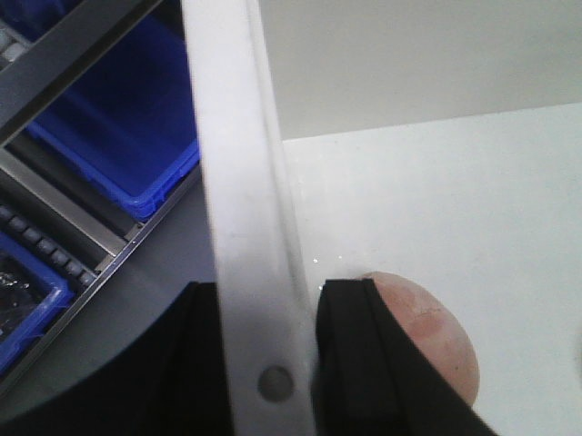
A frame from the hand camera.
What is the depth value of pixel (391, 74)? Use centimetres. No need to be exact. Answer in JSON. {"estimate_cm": 28}
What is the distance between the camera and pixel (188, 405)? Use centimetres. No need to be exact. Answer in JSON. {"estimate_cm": 7}
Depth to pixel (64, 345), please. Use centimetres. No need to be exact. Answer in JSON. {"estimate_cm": 95}
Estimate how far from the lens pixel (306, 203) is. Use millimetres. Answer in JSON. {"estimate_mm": 325}
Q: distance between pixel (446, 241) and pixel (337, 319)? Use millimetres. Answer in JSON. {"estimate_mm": 258}
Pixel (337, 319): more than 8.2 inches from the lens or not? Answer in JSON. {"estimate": false}
